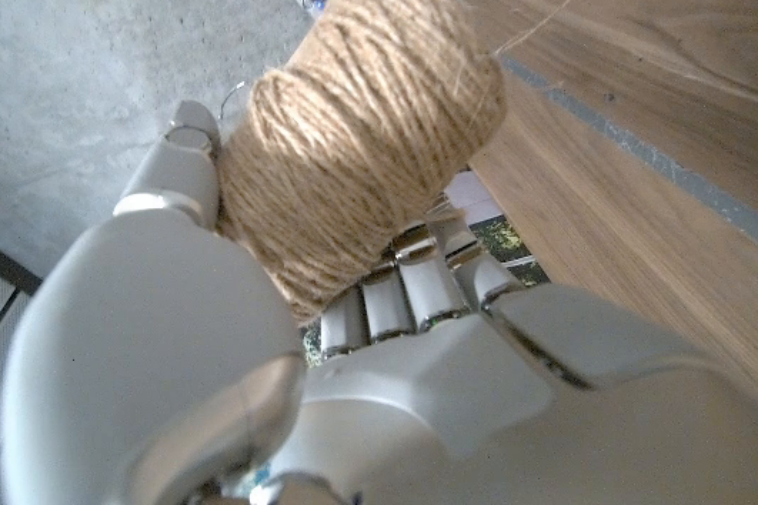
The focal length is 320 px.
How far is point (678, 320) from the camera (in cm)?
33.2
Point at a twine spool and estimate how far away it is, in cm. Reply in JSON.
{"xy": [371, 119], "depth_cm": 8.3}
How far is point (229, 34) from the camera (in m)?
0.805
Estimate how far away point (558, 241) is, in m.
0.500
